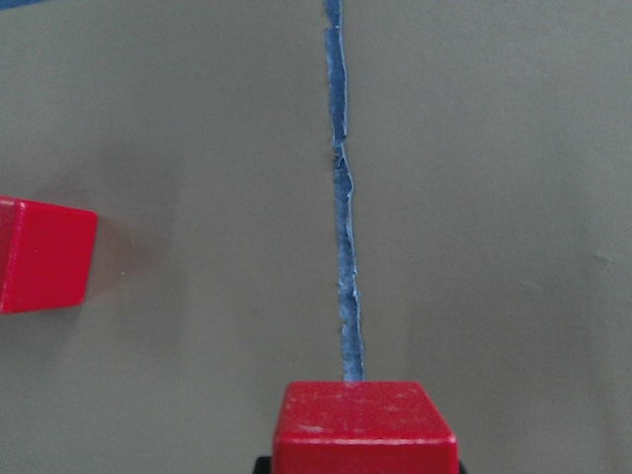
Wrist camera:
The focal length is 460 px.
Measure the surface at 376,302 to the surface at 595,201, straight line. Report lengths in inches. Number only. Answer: 4.0
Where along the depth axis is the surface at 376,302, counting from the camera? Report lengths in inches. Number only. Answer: 8.1
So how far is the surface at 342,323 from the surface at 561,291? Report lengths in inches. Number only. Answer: 3.7
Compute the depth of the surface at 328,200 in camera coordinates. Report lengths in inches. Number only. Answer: 8.5
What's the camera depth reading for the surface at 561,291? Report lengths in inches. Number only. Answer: 7.6
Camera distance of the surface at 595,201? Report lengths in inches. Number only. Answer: 7.6
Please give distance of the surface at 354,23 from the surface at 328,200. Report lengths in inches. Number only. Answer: 3.4
